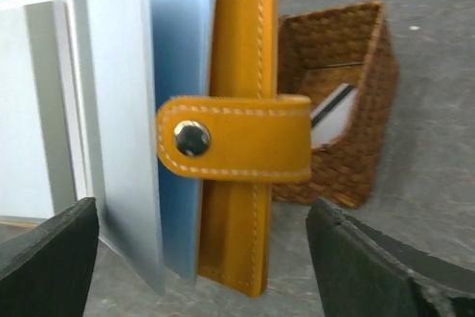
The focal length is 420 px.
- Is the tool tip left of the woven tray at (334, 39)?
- yep
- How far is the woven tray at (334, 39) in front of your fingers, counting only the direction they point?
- 30.1 centimeters
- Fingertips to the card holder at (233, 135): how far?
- 4.4 centimeters
